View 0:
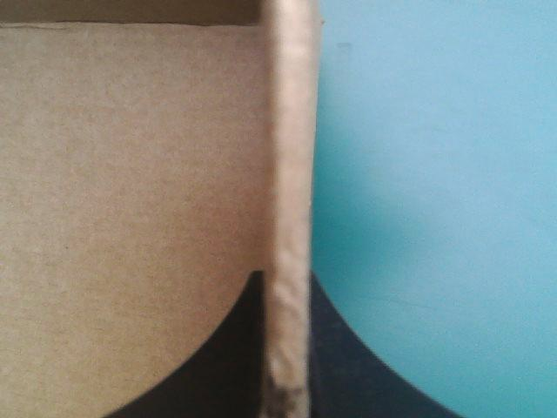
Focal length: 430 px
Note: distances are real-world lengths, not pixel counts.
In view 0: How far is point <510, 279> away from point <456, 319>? Approximately 2.8 cm
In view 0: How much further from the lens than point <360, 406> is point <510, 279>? Approximately 12.1 cm
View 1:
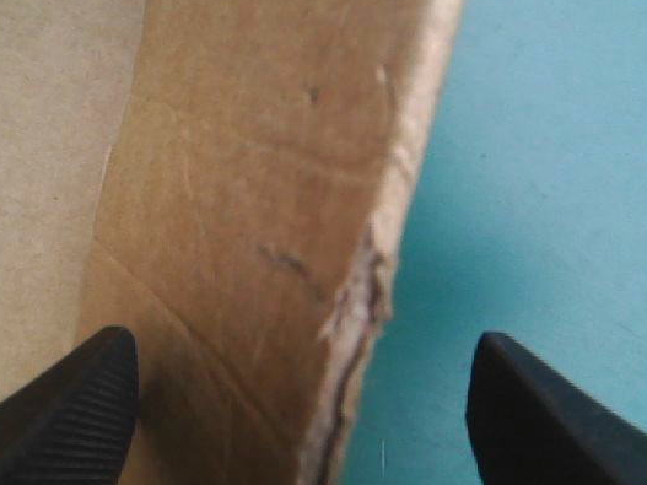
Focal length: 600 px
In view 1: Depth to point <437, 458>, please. Approximately 18.8 cm
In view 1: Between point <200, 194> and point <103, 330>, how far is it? Approximately 3.2 cm
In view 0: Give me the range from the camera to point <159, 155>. Approximately 17.5 cm
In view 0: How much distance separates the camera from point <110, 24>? Approximately 17.4 cm
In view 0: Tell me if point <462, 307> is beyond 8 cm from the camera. Yes
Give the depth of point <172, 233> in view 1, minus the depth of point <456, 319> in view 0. -5.5 cm
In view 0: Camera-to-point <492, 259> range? Approximately 18.3 cm
